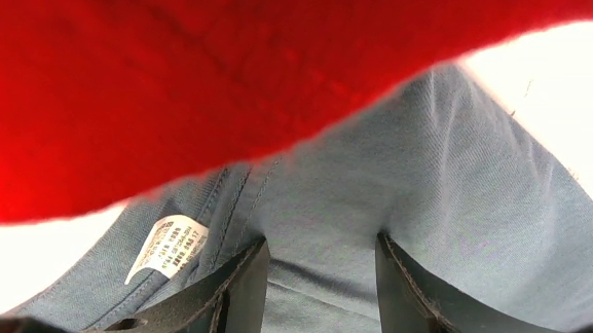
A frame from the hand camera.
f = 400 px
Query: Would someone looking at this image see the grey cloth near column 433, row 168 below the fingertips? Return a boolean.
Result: False
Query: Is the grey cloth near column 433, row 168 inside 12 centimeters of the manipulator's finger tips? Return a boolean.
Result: True
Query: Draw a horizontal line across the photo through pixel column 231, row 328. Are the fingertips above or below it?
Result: Above
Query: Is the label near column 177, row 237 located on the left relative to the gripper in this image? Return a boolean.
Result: True
